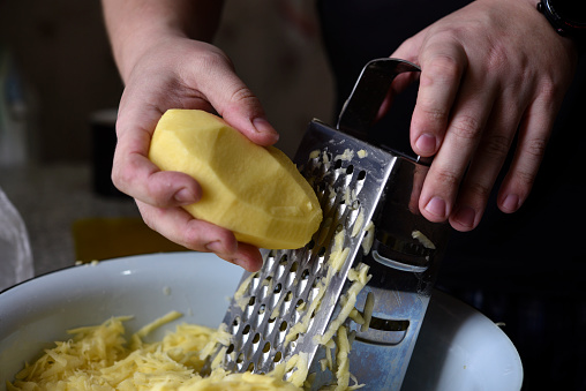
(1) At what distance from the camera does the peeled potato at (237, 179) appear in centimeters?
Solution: approximately 46.5cm
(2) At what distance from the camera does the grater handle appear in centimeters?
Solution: approximately 56.2cm
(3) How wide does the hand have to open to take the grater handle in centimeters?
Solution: approximately 2.1cm
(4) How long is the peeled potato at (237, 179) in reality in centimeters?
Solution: approximately 10.0cm
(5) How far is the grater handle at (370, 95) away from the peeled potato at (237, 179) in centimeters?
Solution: approximately 13.6cm
